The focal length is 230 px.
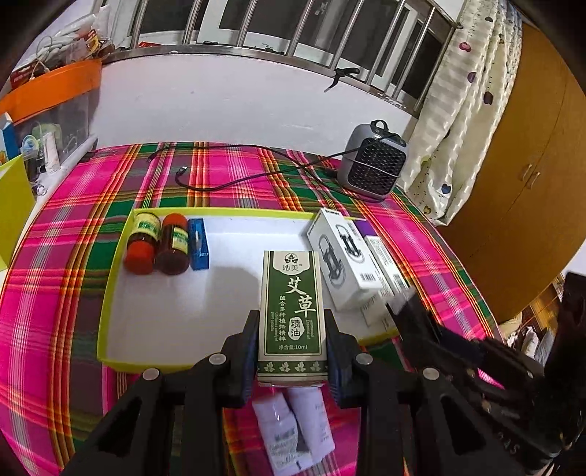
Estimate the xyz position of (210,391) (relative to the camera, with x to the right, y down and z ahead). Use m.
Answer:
(-0.026, 0.043, 0.060)

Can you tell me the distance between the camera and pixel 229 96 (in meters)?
0.464

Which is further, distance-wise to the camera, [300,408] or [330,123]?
[330,123]

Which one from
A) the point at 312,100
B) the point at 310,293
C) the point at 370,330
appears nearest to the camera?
the point at 310,293

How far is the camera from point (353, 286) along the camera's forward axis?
0.189 meters

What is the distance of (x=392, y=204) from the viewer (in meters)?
0.428

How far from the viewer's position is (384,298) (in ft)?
0.643

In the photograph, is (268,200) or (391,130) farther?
(391,130)

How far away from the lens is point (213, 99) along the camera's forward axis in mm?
455

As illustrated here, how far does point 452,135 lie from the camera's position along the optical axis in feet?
1.889

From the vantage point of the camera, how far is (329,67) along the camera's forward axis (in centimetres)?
47.8

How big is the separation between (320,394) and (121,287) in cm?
18.3

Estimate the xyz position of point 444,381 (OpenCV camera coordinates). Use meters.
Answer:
(0.055, 0.044, 0.057)

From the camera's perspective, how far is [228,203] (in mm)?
281

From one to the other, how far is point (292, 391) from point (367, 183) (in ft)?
1.185

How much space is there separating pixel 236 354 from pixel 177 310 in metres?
0.113

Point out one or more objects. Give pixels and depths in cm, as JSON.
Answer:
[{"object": "red-capped jars", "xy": [174, 247], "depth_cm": 16.9}, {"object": "green essential-oil box", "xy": [292, 311], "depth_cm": 10.2}]

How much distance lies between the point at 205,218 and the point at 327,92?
22.96 inches
